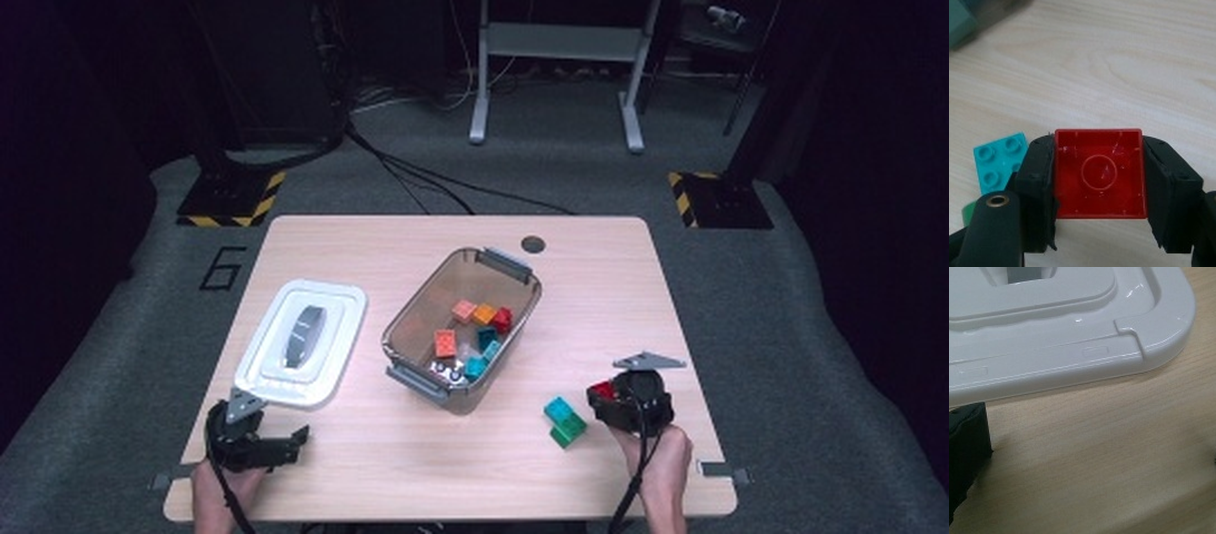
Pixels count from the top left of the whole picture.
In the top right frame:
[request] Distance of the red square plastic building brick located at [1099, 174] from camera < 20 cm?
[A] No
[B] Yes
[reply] B
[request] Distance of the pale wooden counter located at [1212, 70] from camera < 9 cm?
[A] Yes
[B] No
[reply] B
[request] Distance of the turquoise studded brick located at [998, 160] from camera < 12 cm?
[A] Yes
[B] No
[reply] B
